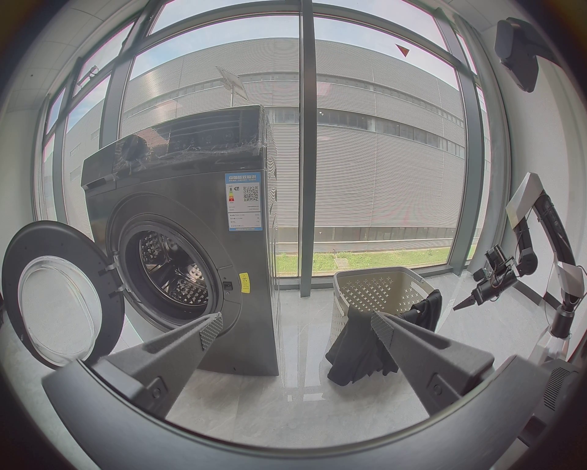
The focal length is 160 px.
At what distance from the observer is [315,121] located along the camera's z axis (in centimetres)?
68.5

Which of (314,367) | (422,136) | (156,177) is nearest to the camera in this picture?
(156,177)

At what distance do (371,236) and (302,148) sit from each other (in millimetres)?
740

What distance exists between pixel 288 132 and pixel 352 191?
1.701ft

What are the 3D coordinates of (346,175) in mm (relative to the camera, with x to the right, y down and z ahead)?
(329, -366, 907)

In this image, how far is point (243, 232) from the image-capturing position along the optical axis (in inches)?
12.08

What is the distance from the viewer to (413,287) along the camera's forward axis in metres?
0.58

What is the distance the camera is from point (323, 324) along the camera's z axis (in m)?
0.78

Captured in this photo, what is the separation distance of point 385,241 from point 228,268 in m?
1.10

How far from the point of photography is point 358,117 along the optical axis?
2.538 feet

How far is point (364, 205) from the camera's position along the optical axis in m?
0.97

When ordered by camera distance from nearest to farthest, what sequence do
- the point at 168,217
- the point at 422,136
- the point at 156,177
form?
the point at 156,177, the point at 168,217, the point at 422,136

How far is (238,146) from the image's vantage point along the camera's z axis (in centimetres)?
24.7

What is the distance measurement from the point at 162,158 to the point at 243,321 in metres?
0.43

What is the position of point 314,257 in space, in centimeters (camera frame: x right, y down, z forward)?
(14.8, 15.4, 108.0)

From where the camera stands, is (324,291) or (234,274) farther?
(324,291)

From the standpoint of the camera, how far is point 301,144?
748mm

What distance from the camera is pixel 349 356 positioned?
41.6cm

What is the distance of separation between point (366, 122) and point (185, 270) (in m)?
1.25

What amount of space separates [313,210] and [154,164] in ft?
2.29

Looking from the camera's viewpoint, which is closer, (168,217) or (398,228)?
(168,217)

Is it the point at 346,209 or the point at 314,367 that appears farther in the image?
the point at 346,209

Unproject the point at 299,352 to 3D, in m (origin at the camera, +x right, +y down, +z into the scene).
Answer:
(0.030, 0.530, 0.623)
